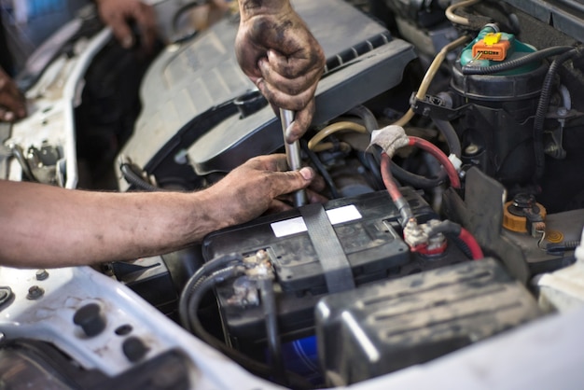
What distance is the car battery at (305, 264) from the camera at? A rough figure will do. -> 35 in
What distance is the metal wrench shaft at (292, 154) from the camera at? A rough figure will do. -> 41 in
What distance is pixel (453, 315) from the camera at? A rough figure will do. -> 31 in
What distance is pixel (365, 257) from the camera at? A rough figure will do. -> 35 in
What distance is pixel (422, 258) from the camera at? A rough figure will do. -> 36 in
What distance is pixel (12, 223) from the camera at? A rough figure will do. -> 36 in
